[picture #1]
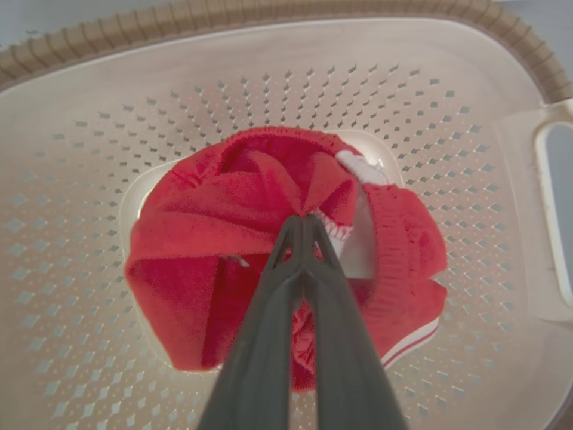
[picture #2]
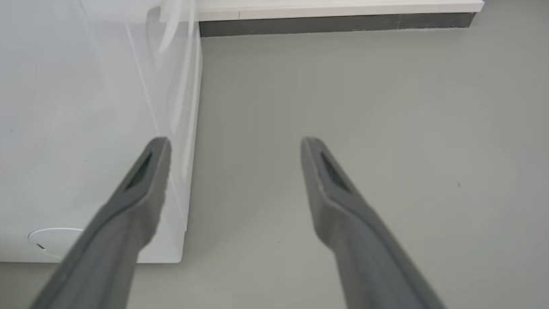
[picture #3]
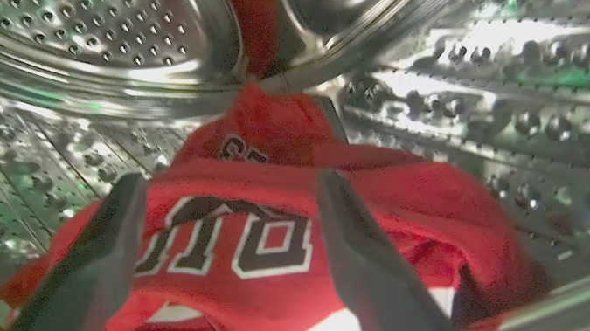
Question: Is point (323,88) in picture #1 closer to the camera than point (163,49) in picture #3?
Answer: yes

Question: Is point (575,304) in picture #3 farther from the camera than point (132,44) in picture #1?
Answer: yes

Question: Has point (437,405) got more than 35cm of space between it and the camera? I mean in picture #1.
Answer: no

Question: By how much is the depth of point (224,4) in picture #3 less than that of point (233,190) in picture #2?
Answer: 21.0cm

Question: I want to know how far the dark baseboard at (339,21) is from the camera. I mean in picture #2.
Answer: about 81.1cm

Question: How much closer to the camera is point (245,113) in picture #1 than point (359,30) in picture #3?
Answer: 17.6cm

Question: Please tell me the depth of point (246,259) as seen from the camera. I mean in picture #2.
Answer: about 47.6cm

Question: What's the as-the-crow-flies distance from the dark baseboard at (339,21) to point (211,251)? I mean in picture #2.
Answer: about 62.4cm

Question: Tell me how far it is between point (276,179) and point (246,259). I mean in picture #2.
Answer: about 14.4cm

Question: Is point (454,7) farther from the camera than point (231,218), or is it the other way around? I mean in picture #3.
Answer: point (454,7)

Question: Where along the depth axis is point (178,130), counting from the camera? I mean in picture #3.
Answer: about 35.6cm

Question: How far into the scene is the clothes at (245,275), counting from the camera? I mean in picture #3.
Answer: about 13.7cm

